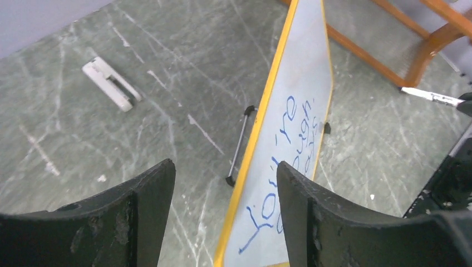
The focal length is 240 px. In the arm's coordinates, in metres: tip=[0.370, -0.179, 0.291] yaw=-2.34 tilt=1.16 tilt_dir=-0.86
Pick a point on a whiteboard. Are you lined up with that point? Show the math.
Whiteboard: at (295, 127)
Spot straight below the gripper: (200, 187)
Error right in the picture ~ 0.104 m
Error up in the picture ~ 0.064 m
Picture right, in the arm's axes = (cos(yaw), sin(yaw)) = (cos(-2.34), sin(-2.34)) = (-0.696, -0.718)
Picture up, in the arm's axes = (-sin(yaw), cos(yaw)) = (0.718, -0.696)
Move = error right * picture right + error up * picture up = 0.104 * (-0.696, -0.718) + 0.064 * (0.718, -0.696) = (-0.026, -0.119) m
Target = tip + move = (0.370, -0.179) + (-0.026, -0.119) = (0.344, -0.298) m
Length of the move = sqrt((-0.026)**2 + (-0.119)**2) = 0.122 m
Lined up (within 0.02 m)? 0.122 >= 0.02, so no
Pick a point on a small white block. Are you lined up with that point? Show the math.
Small white block: at (108, 83)
Spot straight below the gripper: (200, 187)
Error right in the picture ~ -0.162 m
Error up in the picture ~ 0.165 m
Picture right, in the arm's axes = (cos(yaw), sin(yaw)) = (cos(-2.34), sin(-2.34)) = (-0.696, -0.718)
Picture up, in the arm's axes = (-sin(yaw), cos(yaw)) = (0.718, -0.696)
Move = error right * picture right + error up * picture up = -0.162 * (-0.696, -0.718) + 0.165 * (0.718, -0.696) = (0.231, 0.001) m
Target = tip + move = (0.370, -0.179) + (0.231, 0.001) = (0.601, -0.178) m
Length of the move = sqrt(0.231**2 + 0.001**2) = 0.231 m
Lined up (within 0.02 m)? 0.231 >= 0.02, so no
